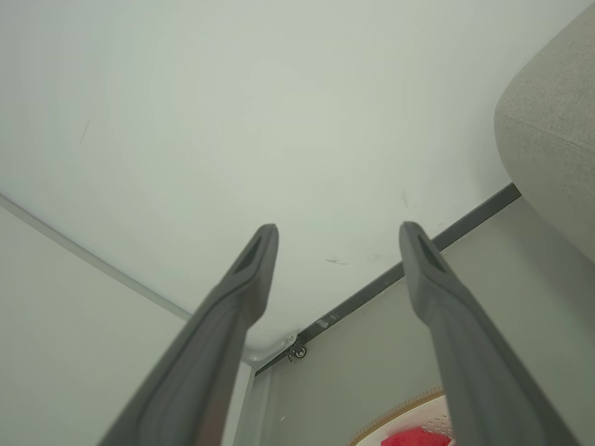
How far is point (7, 322) located from point (150, 205), in mm? About 444 mm.
Any idea how far point (59, 204) is from point (442, 215), in mm? About 1060 mm.
the depth at point (351, 87), in mm? About 673 mm.
